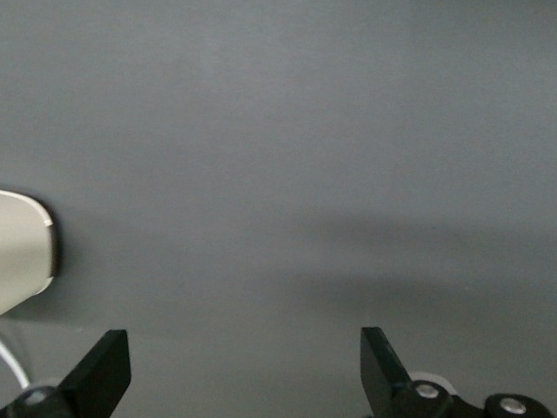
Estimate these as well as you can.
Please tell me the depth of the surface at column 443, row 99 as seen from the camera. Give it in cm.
around 43.0 centimetres

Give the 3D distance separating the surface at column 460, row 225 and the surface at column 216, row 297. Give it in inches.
around 12.0 inches

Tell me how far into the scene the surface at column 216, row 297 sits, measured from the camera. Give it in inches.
around 19.9 inches

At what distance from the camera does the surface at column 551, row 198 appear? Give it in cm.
around 43.9 centimetres

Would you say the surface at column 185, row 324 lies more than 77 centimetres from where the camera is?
no

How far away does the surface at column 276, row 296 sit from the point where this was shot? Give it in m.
around 0.496 metres

